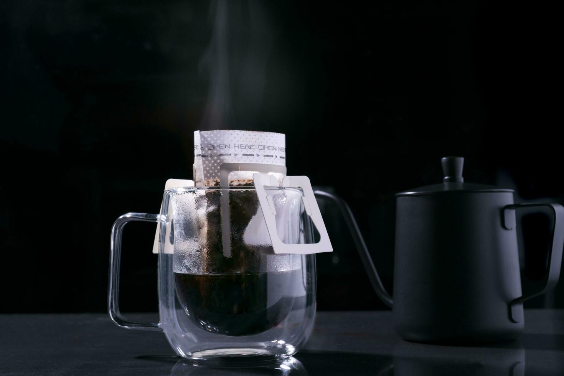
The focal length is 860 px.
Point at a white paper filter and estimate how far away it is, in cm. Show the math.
Location: (235, 151)
Endpoints: (194, 158), (285, 142)
Apparent size = sqrt((285 - 194)**2 + (158 - 142)**2) = 92 px
Actual size ~ 5.6 cm
Distance = focal length * actual size / apparent size = 860 * 5.6 / 92 = 52.3 cm
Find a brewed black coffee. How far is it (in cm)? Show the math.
Location: (237, 300)
Endpoints: (180, 301), (295, 298)
Apparent size = sqrt((295 - 180)**2 + (301 - 298)**2) = 115 px
Actual size ~ 6.9 cm
Distance = focal length * actual size / apparent size = 860 * 6.9 / 115 = 51.6 cm
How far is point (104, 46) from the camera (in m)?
0.772
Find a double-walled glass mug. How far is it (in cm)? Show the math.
Location: (226, 272)
Endpoints: (111, 234), (314, 303)
Apparent size = sqrt((314 - 111)**2 + (303 - 234)**2) = 214 px
Actual size ~ 13.0 cm
Distance = focal length * actual size / apparent size = 860 * 13.0 / 214 = 52.2 cm
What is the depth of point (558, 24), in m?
0.772
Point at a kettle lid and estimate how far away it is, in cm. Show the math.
Location: (452, 181)
Endpoints: (395, 195), (512, 189)
Apparent size = sqrt((512 - 395)**2 + (195 - 189)**2) = 117 px
Actual size ~ 7.9 cm
Distance = focal length * actual size / apparent size = 860 * 7.9 / 117 = 58.1 cm
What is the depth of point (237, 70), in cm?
76.9
